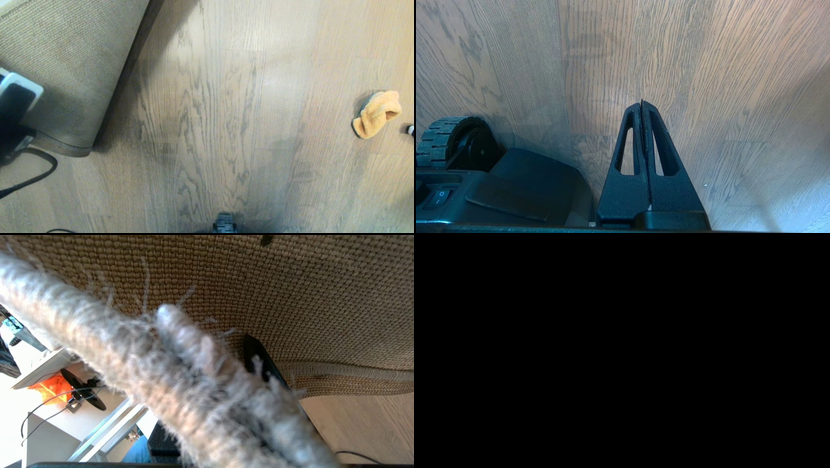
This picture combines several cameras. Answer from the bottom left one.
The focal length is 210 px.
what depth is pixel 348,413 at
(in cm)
Maybe 49.7 cm.
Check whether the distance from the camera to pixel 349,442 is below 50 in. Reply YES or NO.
YES
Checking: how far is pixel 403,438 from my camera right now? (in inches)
I'd say 16.9 in.
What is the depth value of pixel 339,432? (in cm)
Pixel 339,432 sits about 59.9 cm away.
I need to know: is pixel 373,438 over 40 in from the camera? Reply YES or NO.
NO
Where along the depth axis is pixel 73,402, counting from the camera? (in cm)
It's 145.5 cm away.
